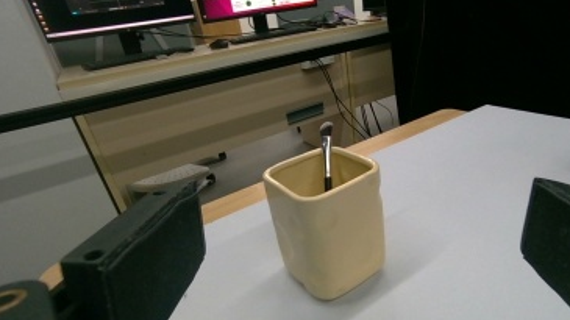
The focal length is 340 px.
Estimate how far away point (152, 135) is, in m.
1.335
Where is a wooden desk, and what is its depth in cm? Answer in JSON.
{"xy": [228, 102], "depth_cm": 145.8}
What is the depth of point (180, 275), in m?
0.081
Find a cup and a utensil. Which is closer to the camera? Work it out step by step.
Cup: at (325, 222), depth ≈ 25.9 cm
Utensil: at (327, 152), depth ≈ 32.1 cm
Comparison: 25.9 < 32.1
Closer to the camera: cup
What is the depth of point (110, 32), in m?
1.467
